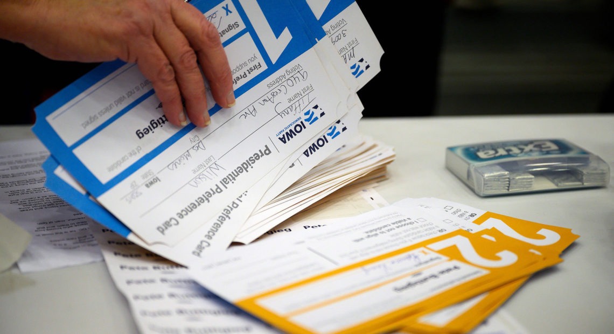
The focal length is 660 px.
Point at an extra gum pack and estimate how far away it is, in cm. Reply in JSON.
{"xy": [525, 167], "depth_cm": 34.6}
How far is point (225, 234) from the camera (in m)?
0.29
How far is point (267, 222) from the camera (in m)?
0.30
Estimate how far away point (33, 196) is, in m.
0.34
